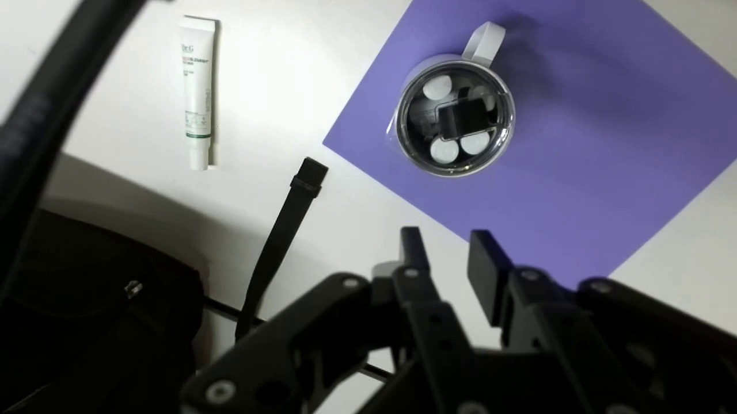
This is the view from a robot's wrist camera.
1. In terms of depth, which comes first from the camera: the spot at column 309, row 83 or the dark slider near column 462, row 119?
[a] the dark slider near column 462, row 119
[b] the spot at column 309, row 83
[a]
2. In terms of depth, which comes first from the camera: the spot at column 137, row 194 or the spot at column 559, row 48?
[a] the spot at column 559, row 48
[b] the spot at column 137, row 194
[a]
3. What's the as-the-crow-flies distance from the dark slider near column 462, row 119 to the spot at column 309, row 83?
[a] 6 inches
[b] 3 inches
[a]
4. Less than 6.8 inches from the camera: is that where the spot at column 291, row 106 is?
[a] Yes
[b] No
[b]
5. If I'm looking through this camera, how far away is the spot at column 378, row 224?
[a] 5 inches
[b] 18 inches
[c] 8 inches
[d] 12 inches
[b]
